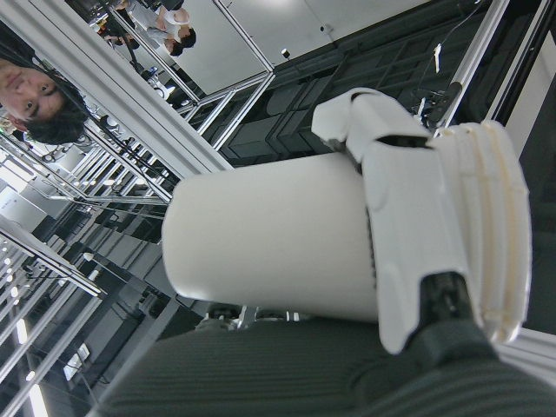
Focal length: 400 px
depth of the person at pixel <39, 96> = 113.8 centimetres
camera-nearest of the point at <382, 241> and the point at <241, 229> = the point at <382, 241>
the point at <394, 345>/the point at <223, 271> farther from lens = the point at <223, 271>
